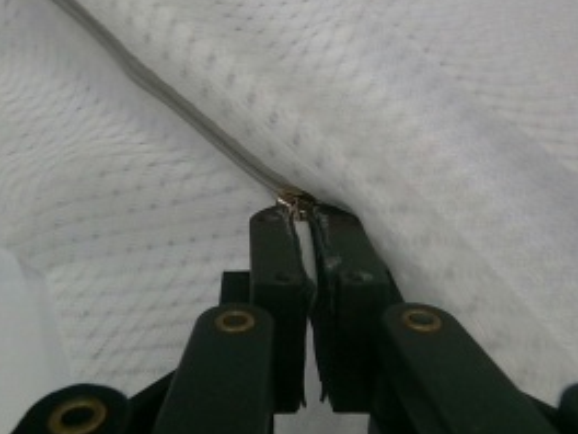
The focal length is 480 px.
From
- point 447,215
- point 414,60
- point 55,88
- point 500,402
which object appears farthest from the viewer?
point 55,88

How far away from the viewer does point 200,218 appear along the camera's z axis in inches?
5.17

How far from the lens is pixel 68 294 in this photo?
13.4 centimetres

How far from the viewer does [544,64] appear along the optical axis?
0.143 metres

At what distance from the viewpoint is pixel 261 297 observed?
0.250 feet

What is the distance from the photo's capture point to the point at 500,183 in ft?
0.435

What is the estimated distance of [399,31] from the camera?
156 mm

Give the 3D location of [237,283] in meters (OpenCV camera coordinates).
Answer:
(-0.010, 0.012, 0.088)

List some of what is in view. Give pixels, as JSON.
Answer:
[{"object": "mesh bag", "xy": [469, 101]}]

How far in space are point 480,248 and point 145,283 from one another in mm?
88

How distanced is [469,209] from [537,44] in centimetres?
5.7

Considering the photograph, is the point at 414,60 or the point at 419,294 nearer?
the point at 419,294

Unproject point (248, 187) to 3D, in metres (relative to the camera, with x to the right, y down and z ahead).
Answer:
(-0.011, -0.008, 0.128)

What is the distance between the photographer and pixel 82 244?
0.140 m

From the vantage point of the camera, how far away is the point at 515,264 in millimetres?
123

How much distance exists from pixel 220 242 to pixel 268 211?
29mm

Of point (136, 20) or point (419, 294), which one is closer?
point (419, 294)
